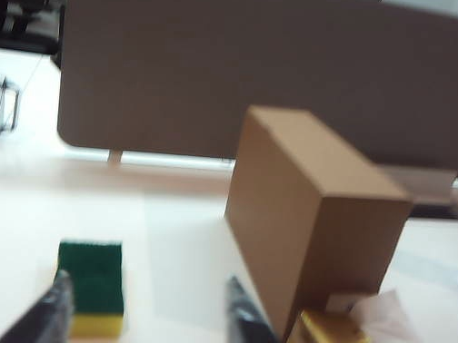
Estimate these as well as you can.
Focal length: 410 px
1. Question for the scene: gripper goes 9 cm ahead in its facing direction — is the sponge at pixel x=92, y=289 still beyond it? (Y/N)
Y
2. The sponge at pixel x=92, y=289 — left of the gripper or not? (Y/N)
Y
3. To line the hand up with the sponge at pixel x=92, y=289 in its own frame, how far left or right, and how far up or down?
8.7 cm left, 25.8 cm down
